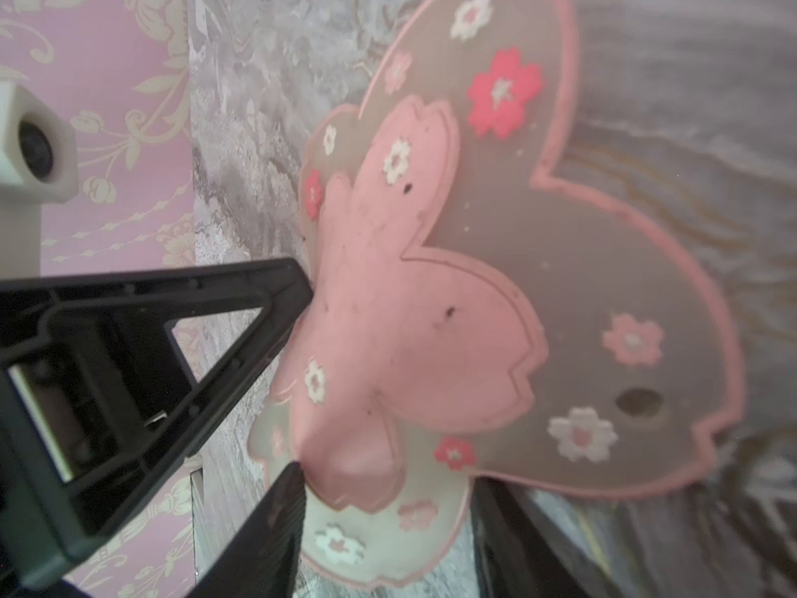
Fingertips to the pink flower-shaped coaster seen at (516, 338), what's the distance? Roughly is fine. The pink flower-shaped coaster seen at (516, 338) is located 5 centimetres from the end effector's fingertips.
